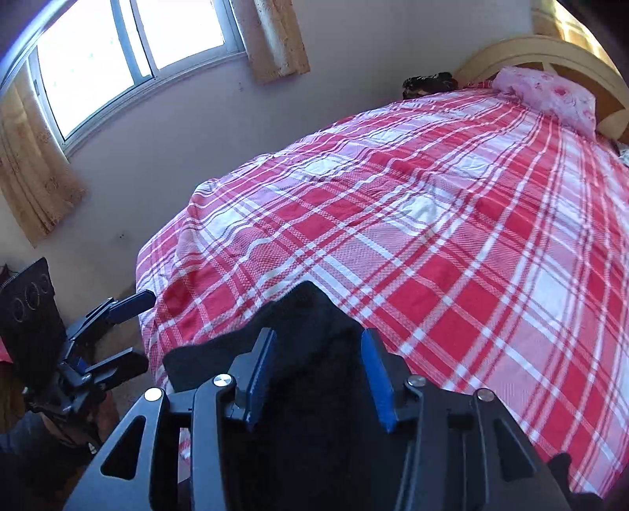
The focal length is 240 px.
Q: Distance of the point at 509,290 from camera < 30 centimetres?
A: Yep.
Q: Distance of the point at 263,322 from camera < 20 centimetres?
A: Yep.
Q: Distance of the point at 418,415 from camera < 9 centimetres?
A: Yep.
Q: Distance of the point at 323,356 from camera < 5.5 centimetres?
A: Nope.
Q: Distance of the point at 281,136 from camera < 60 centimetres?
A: Nope.
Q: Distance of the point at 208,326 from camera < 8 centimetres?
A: Nope.
